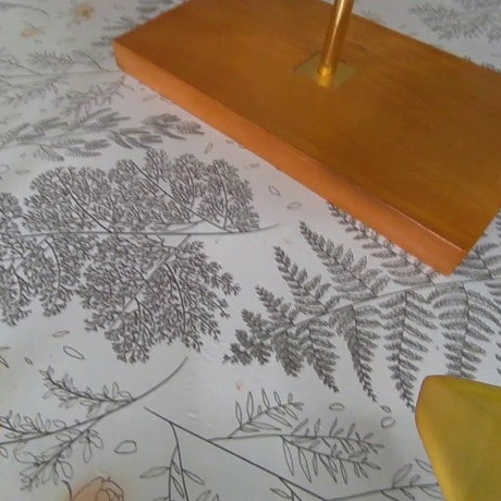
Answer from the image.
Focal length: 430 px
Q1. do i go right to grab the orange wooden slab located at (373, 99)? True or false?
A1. true

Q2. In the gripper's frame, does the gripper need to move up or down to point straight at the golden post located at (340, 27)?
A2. up

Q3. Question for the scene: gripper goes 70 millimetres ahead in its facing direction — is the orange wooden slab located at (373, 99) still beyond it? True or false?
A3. true

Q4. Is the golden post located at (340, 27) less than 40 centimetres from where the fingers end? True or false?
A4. true

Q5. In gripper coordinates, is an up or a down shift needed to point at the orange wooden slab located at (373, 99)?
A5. up

